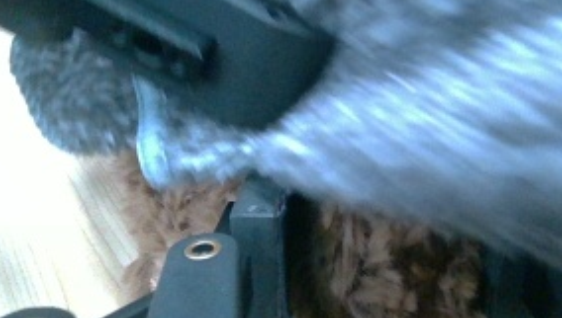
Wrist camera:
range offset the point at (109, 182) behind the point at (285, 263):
14.3 centimetres
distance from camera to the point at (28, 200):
24.3 centimetres
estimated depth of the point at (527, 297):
8.4 centimetres
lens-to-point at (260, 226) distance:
9.2 centimetres
